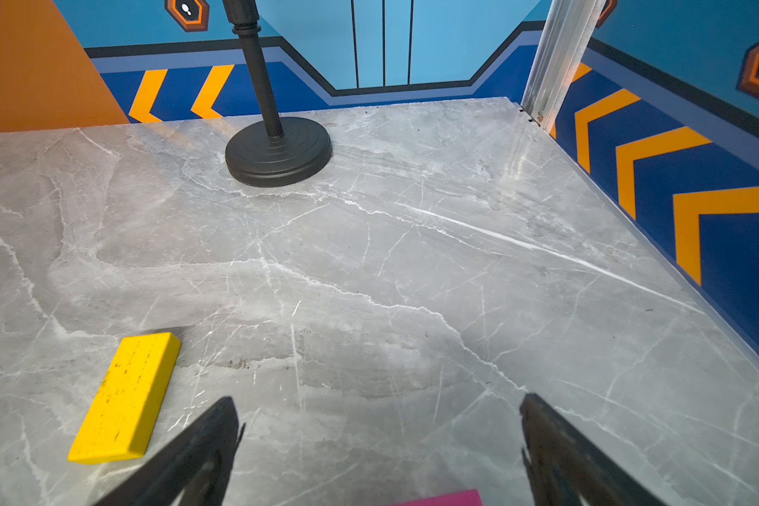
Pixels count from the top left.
If the gripper were to line up with the yellow block near (121, 418), would it shift left or right? Left
Would the yellow block near (121, 418) remain out ahead of the end effector after it moves 6.1 cm forward? Yes or no? No
